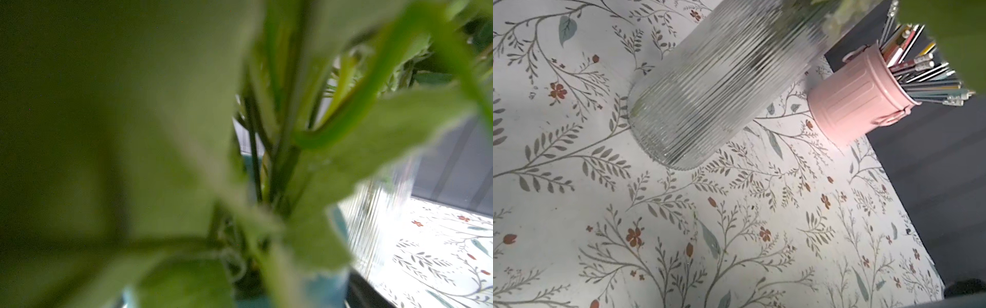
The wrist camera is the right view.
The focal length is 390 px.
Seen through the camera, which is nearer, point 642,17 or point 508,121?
point 508,121

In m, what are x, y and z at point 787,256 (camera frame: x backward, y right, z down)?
(-0.378, 0.044, 0.088)

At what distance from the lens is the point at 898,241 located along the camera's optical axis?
552mm

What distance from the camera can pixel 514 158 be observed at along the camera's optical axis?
9.17 inches

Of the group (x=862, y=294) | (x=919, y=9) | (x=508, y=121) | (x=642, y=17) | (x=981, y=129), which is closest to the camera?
(x=919, y=9)

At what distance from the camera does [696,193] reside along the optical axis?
12.91 inches

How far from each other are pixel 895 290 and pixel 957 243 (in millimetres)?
211

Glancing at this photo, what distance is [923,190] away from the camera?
2.166ft

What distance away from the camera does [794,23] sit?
0.806 feet

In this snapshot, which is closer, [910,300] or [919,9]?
[919,9]

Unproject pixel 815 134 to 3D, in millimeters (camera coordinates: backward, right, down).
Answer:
(-519, 98, -25)

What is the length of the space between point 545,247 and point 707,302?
120 mm

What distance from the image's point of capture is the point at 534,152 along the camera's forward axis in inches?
9.57

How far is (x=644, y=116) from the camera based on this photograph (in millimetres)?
297

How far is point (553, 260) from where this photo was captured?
0.744ft

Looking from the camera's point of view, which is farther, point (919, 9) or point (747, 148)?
point (747, 148)

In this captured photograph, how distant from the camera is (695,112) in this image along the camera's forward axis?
285 mm

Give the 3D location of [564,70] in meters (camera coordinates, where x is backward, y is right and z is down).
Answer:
(-0.284, -0.133, -0.059)

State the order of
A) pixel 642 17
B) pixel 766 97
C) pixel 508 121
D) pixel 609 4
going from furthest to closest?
pixel 642 17
pixel 609 4
pixel 766 97
pixel 508 121

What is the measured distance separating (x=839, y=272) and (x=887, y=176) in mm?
313

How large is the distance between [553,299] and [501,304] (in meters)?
0.03

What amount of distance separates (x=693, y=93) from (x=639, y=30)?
12.7 cm

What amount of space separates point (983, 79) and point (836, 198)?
38.5 centimetres
